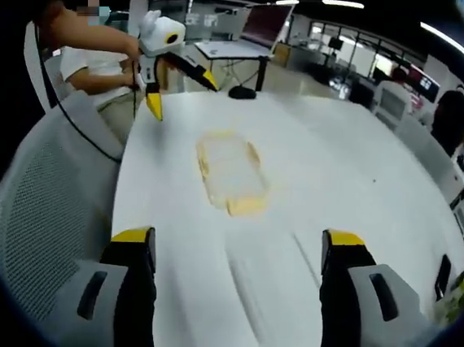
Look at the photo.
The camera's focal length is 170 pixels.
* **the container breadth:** 0.116m
